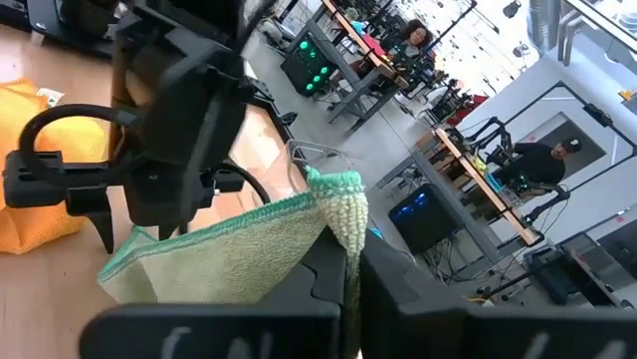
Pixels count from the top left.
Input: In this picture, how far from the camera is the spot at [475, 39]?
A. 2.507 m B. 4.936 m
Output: B
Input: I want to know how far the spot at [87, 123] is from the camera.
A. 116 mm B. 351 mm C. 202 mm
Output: B
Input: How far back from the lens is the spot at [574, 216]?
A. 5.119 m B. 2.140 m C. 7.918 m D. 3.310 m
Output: D
